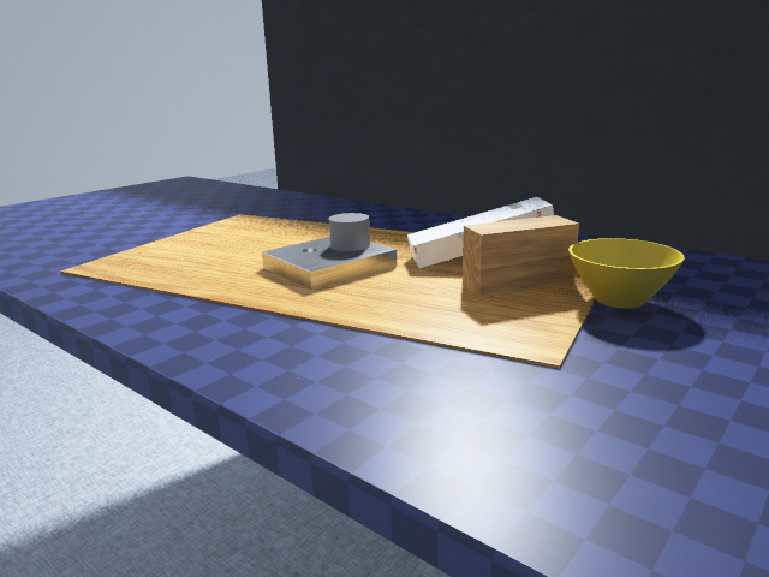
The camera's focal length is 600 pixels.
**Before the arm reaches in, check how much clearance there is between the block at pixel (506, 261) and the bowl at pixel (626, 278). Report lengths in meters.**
~0.006 m

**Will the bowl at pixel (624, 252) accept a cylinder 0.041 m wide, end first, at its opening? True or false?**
True

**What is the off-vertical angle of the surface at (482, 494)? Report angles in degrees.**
~90 deg

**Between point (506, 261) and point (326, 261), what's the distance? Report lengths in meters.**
~0.168 m

